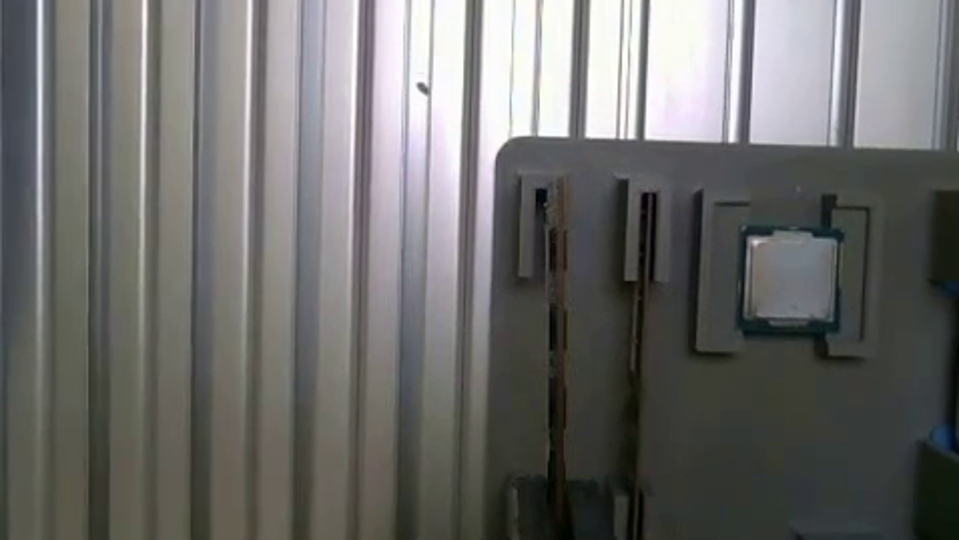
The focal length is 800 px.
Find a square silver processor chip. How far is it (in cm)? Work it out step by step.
Position in the image: (791, 263)
Endpoints: (788, 329), (791, 229)
Size in pixels = sqrt((791 - 788)**2 + (329 - 229)**2) = 100 px
Real size ~ 3.6 cm
Distance from the camera = focal length * real size / size in pixels = 800 * 3.6 / 100 = 28.8 cm
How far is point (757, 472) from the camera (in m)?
0.294
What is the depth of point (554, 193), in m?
0.275
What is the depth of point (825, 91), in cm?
29.2
